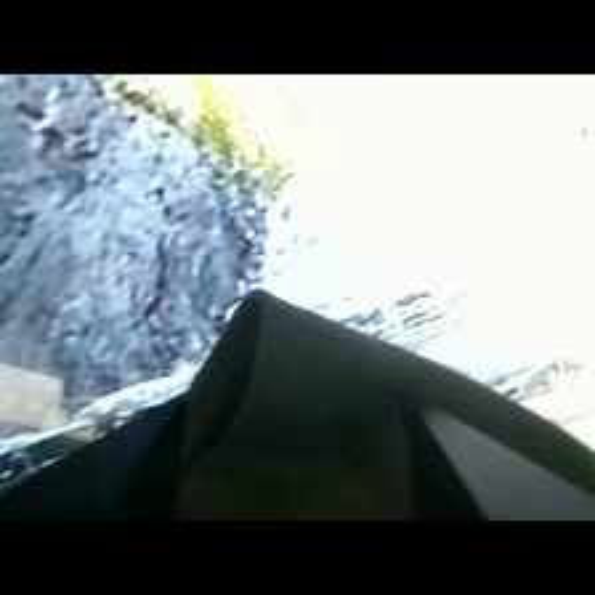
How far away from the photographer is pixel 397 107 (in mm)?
197

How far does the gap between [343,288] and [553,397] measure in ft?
0.272

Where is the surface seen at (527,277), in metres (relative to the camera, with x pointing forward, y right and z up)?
(0.209, 0.082, 0.010)

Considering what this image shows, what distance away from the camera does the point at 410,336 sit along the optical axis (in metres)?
0.209

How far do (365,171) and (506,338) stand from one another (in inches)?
2.88

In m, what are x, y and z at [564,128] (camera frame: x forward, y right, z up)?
(0.202, 0.091, 0.057)

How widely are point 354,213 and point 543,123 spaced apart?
0.066 metres

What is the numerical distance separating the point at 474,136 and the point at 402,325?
64mm

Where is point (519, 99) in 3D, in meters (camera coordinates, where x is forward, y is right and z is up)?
(0.200, 0.076, 0.066)

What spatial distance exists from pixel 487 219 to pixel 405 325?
4.3cm

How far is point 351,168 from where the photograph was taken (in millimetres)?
198

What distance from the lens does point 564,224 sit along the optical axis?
0.681 feet

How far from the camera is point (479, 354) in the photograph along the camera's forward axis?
21.2 centimetres

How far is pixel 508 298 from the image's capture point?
21.0 centimetres

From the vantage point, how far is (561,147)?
20.3cm

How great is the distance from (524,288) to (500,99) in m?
0.061

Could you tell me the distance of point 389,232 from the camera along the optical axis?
0.203 metres

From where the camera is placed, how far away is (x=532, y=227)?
0.678 feet
